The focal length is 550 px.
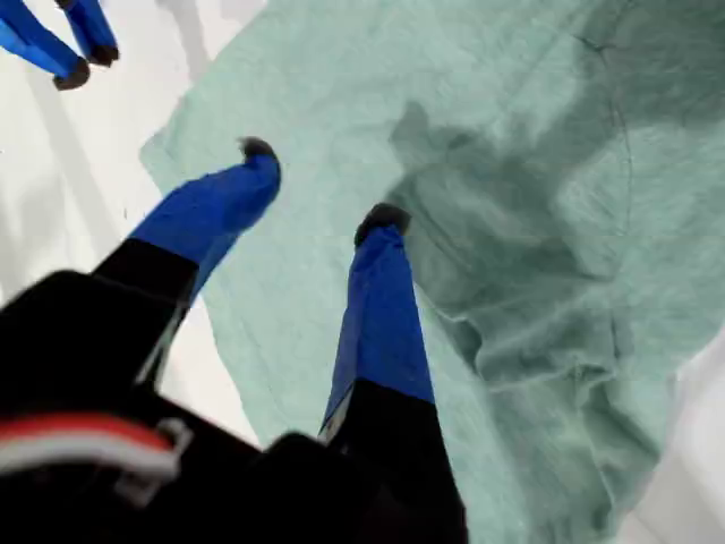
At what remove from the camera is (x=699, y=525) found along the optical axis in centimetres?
23.0

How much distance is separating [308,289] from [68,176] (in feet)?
1.060

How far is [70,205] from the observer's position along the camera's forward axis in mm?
535

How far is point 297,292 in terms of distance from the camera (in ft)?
1.145

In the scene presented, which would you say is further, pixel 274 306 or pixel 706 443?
pixel 274 306

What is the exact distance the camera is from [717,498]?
0.225 meters

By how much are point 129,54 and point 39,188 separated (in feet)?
0.694

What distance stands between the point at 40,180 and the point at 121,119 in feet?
0.539

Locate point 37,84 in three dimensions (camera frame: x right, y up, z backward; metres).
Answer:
(-0.309, 0.181, -0.539)

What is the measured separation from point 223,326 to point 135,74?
21.3 centimetres

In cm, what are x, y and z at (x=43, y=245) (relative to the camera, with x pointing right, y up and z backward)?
(-32.6, 2.8, -57.9)

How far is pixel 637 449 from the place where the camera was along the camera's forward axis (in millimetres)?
231

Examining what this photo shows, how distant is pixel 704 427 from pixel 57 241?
56.2 cm

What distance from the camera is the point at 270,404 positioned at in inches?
15.22

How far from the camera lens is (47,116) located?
0.538m

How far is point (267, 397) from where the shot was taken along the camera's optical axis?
0.387m

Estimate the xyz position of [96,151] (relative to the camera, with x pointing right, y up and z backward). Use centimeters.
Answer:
(-23.1, 10.7, -49.4)

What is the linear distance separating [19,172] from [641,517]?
62.5 cm

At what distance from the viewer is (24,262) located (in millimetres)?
612
